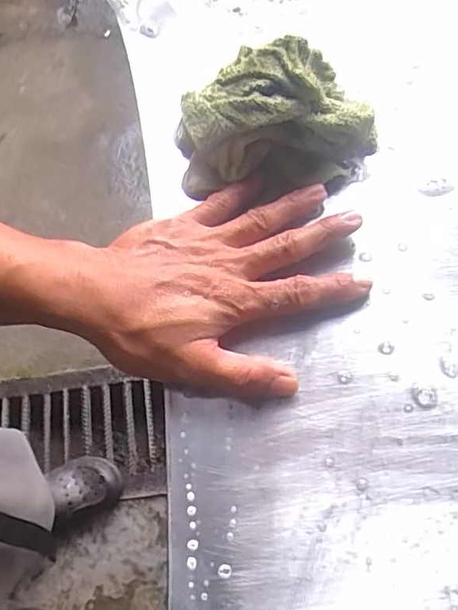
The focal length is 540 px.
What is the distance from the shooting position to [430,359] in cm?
32.0

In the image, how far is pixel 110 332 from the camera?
0.30 meters

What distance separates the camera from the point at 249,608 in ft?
0.90

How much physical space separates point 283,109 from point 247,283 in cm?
11.2

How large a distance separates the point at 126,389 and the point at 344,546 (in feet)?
3.37

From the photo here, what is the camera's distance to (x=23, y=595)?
43.32 inches

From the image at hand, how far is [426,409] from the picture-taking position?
0.31 meters

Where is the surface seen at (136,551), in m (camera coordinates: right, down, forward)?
(-0.193, 0.514, 1.136)

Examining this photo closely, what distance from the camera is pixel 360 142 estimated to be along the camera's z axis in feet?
1.22

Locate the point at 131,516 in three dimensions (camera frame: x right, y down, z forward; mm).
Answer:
(-207, 449, 1156)

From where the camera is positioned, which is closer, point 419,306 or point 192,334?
point 192,334

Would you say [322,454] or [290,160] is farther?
[290,160]

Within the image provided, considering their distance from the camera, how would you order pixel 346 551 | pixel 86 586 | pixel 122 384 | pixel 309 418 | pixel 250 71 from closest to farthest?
pixel 346 551, pixel 309 418, pixel 250 71, pixel 86 586, pixel 122 384

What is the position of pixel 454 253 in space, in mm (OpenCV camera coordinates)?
(145, -33, 349)

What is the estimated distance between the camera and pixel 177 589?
0.28 meters

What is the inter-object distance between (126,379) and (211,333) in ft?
3.25

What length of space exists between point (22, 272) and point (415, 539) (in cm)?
25.3

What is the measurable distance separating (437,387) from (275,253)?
12.2 centimetres

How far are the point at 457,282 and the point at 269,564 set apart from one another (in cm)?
20.1

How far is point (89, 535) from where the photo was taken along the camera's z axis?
3.755 ft

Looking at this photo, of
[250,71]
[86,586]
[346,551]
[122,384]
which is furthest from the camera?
[122,384]

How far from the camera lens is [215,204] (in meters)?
0.35

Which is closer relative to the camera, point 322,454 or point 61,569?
point 322,454
